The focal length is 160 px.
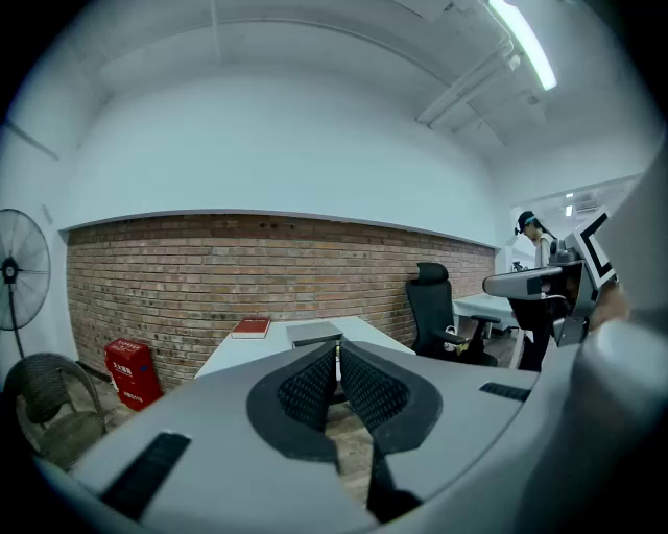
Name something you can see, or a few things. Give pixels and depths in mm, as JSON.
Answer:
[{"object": "box", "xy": [314, 334], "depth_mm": 657}]

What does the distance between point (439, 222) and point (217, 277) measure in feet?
5.709

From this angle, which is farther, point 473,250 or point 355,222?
point 473,250

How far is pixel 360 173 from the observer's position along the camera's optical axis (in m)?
0.984

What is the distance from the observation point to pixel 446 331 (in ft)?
3.428

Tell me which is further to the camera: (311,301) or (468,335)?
(468,335)

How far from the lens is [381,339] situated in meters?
0.683

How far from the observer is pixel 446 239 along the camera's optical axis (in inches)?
56.38

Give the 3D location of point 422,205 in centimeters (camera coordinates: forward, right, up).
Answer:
(115.6, 71.6, 49.9)

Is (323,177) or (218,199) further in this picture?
(323,177)

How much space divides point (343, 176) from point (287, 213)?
440 millimetres

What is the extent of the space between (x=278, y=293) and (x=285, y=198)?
0.565m

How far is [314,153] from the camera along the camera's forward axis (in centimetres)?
88.8

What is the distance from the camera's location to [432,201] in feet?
3.944

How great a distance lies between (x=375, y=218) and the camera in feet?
3.304

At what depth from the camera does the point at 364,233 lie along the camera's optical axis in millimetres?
1130

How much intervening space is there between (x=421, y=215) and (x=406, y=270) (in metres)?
0.468

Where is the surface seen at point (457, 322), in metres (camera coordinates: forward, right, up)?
(1.381, 1.305, -0.600)
